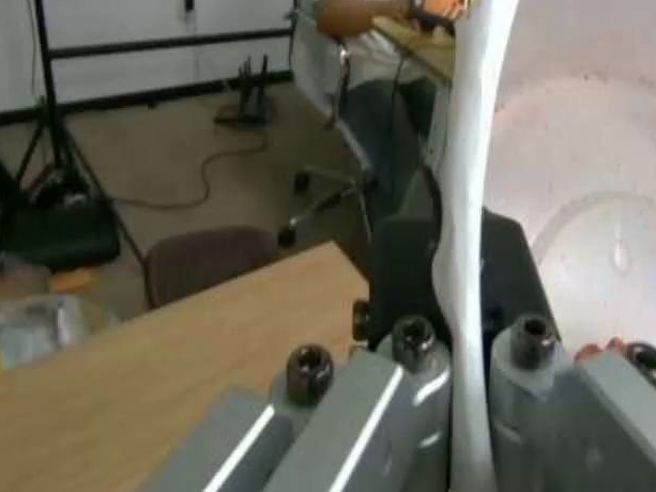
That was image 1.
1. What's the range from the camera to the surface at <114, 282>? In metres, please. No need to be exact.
approximately 1.9 m
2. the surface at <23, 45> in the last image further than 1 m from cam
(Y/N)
Y
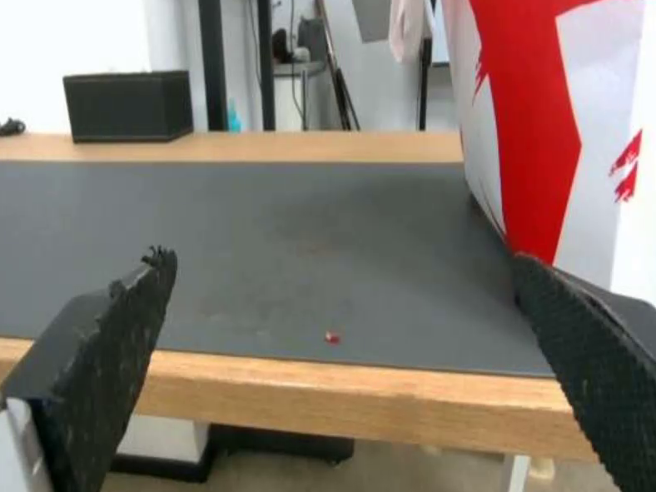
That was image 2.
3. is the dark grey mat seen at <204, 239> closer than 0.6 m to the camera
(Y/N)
Y
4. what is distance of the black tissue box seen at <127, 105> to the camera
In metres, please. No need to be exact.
approximately 0.7 m
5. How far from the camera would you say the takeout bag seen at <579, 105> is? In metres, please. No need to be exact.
approximately 0.2 m
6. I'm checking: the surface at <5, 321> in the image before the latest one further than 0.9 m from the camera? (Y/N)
Y
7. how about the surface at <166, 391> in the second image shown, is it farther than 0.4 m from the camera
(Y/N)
N
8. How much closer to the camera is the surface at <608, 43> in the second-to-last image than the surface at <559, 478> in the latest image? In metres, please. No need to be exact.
0.9 m
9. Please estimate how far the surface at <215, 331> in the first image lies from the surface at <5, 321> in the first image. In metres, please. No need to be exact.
approximately 1.1 m
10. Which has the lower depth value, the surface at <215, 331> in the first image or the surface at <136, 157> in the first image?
the surface at <215, 331> in the first image
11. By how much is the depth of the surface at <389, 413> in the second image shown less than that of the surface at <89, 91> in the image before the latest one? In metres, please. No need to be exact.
2.5 m
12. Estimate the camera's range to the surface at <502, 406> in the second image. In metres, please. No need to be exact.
approximately 0.2 m
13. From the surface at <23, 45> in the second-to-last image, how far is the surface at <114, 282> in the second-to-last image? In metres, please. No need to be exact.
approximately 1.2 m
